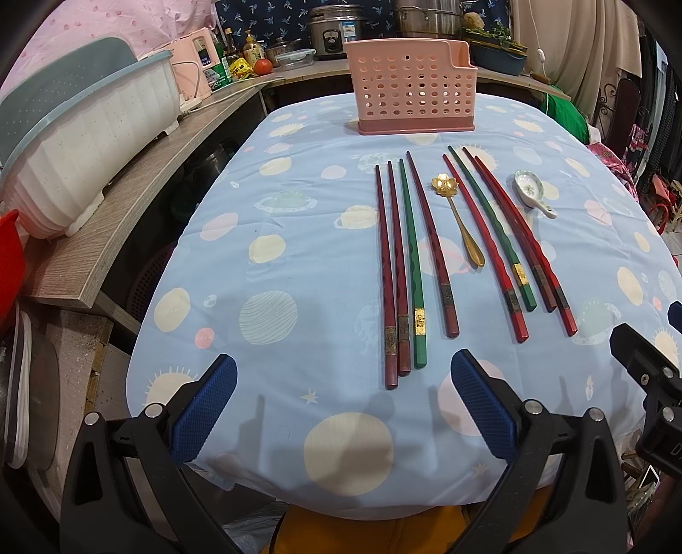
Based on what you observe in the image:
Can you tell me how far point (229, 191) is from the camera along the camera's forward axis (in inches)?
12.11

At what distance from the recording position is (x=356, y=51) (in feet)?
0.80

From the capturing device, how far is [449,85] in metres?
0.27

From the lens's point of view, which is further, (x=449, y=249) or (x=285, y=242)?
(x=285, y=242)

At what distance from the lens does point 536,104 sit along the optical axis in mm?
667

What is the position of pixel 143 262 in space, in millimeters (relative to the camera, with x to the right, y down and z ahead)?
(-514, -37, 535)

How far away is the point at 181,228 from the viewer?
1.994 ft

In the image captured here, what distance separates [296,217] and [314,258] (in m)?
0.06

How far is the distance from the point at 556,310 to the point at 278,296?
8.58 inches

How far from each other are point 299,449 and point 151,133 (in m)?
0.52

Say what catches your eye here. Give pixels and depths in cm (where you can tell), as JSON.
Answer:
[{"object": "white ceramic spoon", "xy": [533, 192], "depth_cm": 22.3}, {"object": "blue patterned tablecloth", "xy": [299, 239], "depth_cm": 23.1}, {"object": "gold flower-headed spoon", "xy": [458, 217], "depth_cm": 21.9}, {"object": "white dish rack", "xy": [85, 145]}, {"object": "wooden counter", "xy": [128, 192], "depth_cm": 24.9}, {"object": "pink perforated utensil holder", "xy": [409, 88], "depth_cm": 27.9}]

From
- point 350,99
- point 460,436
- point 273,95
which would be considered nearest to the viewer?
point 460,436

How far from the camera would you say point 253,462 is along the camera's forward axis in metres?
0.13

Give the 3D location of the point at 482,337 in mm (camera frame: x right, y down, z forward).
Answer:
(93, 41, 153)

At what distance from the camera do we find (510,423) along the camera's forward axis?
59 millimetres

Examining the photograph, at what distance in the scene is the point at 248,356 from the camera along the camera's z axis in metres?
0.17

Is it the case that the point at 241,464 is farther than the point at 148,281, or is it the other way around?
the point at 148,281

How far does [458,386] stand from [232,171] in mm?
380
